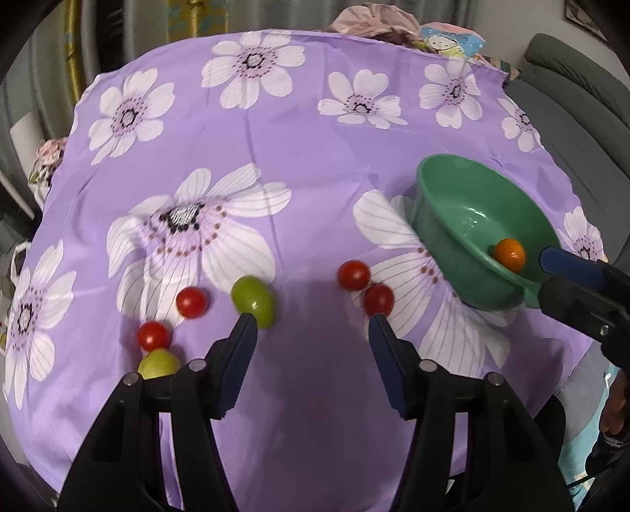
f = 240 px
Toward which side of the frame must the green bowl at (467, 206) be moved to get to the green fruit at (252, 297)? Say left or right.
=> Left
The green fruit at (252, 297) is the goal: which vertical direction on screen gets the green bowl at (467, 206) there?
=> Down
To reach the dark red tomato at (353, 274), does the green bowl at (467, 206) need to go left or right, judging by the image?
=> Left
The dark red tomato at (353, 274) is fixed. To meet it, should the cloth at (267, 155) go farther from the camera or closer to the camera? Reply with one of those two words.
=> Closer
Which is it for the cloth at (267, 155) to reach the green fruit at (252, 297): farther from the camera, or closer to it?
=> Closer
